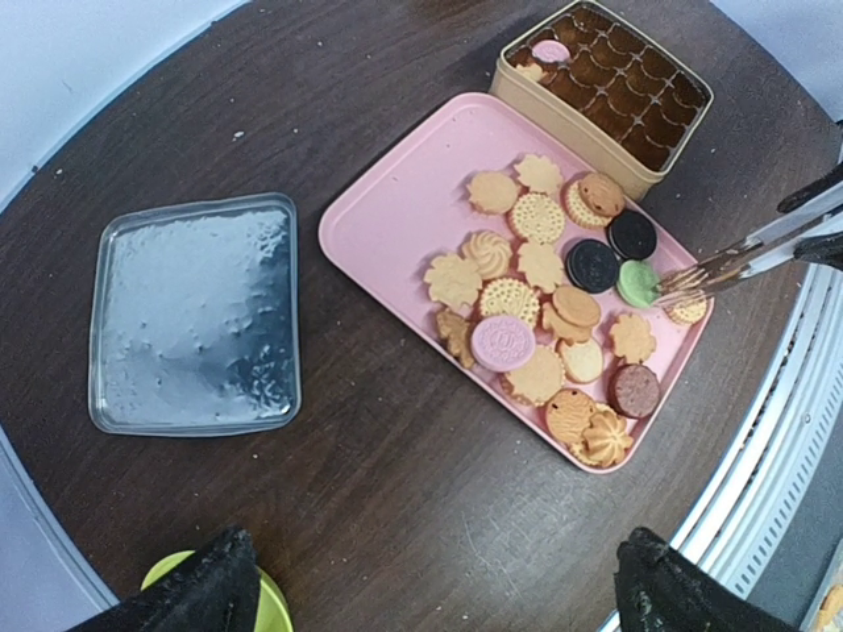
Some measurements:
To bring the fingertips to the pink tray at (405, 213), the gripper must move 1 inch left, 1 inch up and 12 inches forward.
The distance between the lens and the dark red cookie at (634, 387) is 13 inches.
With respect to the gripper tips, the lateral displacement of the dark red cookie at (634, 387) is 6 inches right.
